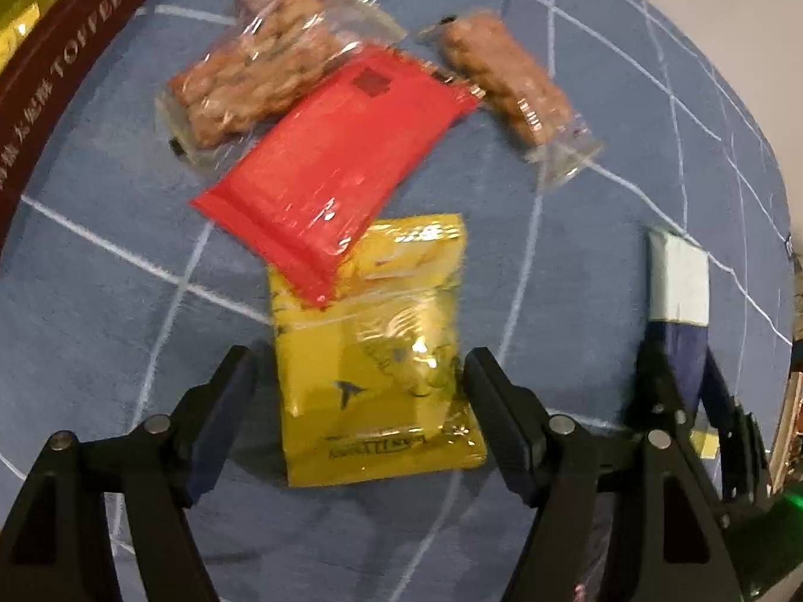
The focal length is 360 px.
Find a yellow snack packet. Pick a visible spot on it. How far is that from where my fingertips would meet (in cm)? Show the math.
Where the fingertips would meet: at (358, 347), depth ≈ 13.1 cm
Yellow snack packet: at (378, 365), depth ≈ 9.3 cm
Forward = object depth - fingertip depth = 9.3 - 13.1 = -3.8 cm
Right of the fingertips ≈ 0.5 cm
Down from the fingertips ≈ -0.5 cm
Total distance = sqrt(forward^2 + right^2 + down^2) = sqrt((-3.8)^2 + 0.5^2 + (-0.5)^2) = 3.9 cm
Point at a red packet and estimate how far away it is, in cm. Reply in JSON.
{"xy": [330, 181], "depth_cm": 9.9}
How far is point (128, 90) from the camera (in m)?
0.111
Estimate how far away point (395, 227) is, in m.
0.105
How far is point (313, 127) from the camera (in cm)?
10.1
